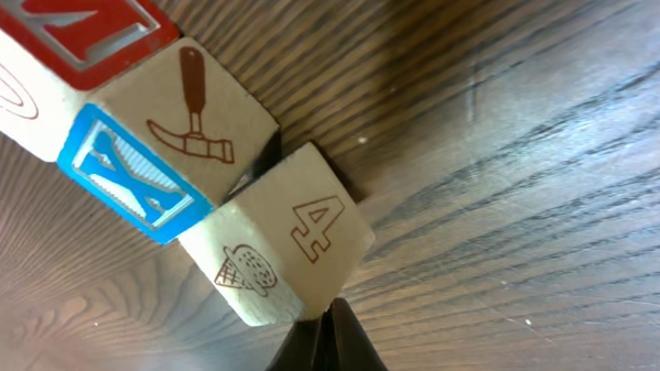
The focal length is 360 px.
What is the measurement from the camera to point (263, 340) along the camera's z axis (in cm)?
19.5

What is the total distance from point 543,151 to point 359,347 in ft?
0.182

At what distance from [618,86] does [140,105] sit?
90 mm

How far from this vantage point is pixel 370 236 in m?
0.098

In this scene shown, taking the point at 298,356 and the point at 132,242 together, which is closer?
the point at 298,356

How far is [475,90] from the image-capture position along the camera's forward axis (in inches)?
2.83

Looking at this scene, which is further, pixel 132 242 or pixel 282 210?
pixel 132 242

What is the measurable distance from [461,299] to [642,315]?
0.047 meters

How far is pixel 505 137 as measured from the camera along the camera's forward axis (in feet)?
0.250

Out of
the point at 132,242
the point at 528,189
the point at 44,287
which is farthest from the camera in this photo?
the point at 44,287

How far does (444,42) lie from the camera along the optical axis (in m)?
0.068

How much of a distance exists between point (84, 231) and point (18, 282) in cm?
17.0

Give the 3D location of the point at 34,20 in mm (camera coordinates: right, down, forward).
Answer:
(-56, -31, 66)

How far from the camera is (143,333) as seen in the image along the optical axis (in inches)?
10.25

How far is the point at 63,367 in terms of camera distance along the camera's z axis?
50.4 centimetres

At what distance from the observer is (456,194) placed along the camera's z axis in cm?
9.0

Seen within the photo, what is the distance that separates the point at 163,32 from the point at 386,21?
5.0 centimetres

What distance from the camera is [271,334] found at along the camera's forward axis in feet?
0.611

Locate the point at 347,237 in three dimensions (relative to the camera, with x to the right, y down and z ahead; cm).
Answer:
(0.5, 1.3, 9.2)

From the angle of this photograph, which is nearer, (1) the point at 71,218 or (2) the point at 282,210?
(2) the point at 282,210

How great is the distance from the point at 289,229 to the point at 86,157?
0.047 meters

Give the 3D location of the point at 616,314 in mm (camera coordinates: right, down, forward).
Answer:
(81, 36, 101)

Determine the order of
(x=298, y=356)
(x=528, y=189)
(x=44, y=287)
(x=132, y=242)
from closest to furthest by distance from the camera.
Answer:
(x=298, y=356) < (x=528, y=189) < (x=132, y=242) < (x=44, y=287)
